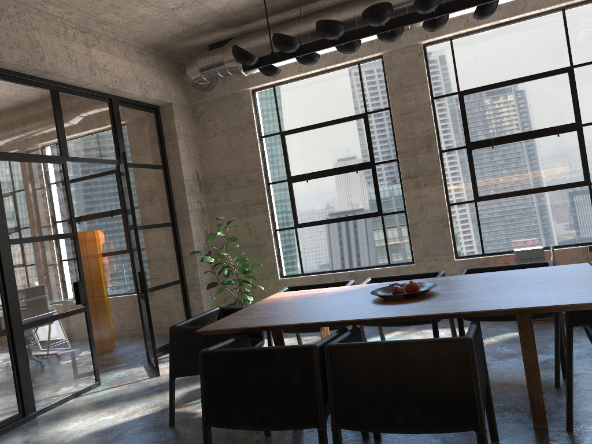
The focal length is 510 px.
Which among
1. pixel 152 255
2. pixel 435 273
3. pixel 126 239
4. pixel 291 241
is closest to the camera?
pixel 435 273

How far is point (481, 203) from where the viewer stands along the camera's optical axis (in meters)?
5.83

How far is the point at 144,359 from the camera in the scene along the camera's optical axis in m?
6.05

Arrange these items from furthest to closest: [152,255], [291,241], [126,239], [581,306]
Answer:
[126,239] → [291,241] → [152,255] → [581,306]

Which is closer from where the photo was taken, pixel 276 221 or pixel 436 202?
pixel 436 202

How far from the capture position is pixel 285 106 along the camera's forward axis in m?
6.65

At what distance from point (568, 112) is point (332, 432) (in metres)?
4.60

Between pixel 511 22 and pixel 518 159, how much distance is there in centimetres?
148

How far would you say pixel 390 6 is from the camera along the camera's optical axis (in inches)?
123

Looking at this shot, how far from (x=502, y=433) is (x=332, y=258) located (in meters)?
3.79

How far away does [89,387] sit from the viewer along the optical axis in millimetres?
5072

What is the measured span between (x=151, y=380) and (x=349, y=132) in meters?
3.63

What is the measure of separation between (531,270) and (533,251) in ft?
5.57

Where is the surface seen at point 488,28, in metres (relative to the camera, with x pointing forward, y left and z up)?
(5.67, -2.13, 2.14)

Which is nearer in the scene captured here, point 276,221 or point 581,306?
point 581,306

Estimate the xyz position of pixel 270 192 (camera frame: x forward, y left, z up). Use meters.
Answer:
(6.80, 0.34, 0.39)

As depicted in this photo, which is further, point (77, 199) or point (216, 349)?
point (77, 199)

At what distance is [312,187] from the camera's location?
658cm

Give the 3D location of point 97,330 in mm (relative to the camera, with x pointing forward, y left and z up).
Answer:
(6847, 2652, -1448)

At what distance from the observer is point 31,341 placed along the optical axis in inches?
180

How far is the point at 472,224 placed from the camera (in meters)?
5.89

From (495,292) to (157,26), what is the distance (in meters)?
4.78

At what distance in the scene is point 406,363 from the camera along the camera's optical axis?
2342 mm
